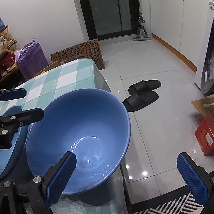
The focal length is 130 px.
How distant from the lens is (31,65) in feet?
2.858

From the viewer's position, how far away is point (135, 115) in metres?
0.799

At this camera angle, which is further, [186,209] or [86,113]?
[186,209]

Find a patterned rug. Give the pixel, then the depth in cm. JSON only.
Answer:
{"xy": [181, 208], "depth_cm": 37.2}

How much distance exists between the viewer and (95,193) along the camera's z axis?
6.99 inches

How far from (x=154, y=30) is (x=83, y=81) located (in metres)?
1.682

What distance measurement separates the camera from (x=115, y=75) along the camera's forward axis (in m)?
1.151

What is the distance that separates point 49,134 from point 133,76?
99.3cm

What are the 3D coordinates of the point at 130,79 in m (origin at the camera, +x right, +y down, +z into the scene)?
(0.195, -0.243, 1.065)

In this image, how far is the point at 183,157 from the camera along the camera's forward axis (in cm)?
8.4

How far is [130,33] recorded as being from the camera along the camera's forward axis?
65.70 inches

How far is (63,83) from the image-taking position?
41.7 cm

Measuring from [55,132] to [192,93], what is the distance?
975 mm

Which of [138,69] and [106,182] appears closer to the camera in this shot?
[106,182]

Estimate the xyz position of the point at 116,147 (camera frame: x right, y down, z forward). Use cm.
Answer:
(1.4, 6.1, 18.2)

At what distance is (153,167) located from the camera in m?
0.562

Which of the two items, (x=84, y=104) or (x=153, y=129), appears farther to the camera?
(x=153, y=129)

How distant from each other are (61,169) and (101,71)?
1.236m
